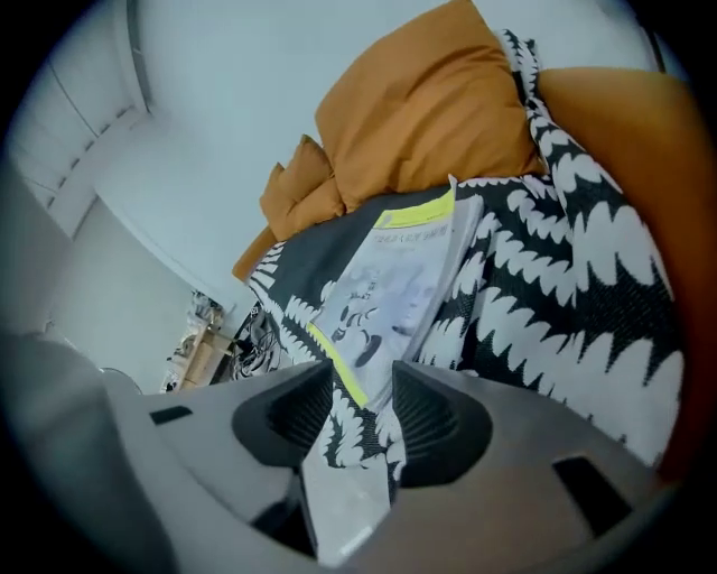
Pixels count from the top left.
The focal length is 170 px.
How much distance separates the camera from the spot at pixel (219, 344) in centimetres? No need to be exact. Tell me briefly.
130 cm.

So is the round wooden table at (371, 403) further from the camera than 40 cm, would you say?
I don't see the round wooden table anywhere in the frame.

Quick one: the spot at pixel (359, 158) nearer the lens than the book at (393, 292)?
no

